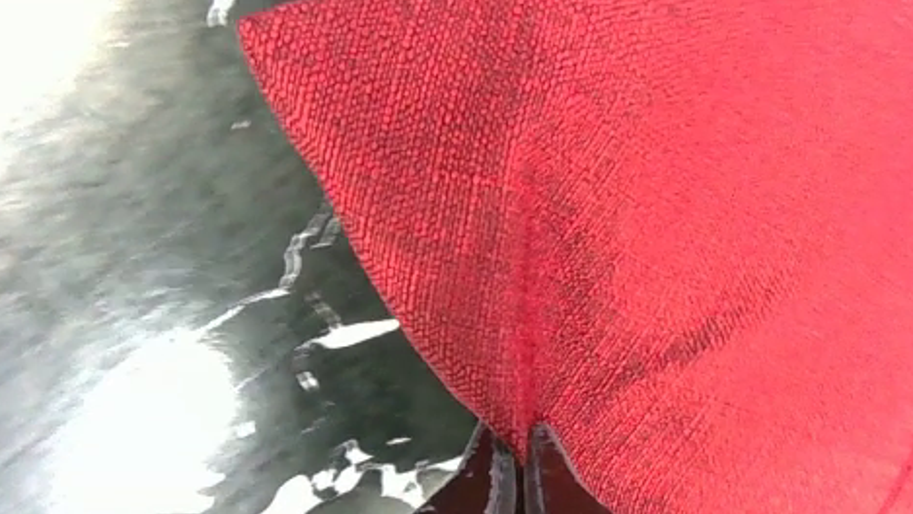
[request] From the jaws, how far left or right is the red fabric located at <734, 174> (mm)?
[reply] 38 mm to the right
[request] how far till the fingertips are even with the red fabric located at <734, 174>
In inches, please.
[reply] 1.1 in
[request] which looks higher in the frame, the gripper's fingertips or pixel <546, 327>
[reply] pixel <546, 327>
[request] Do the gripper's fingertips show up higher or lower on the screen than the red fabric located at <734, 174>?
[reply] lower
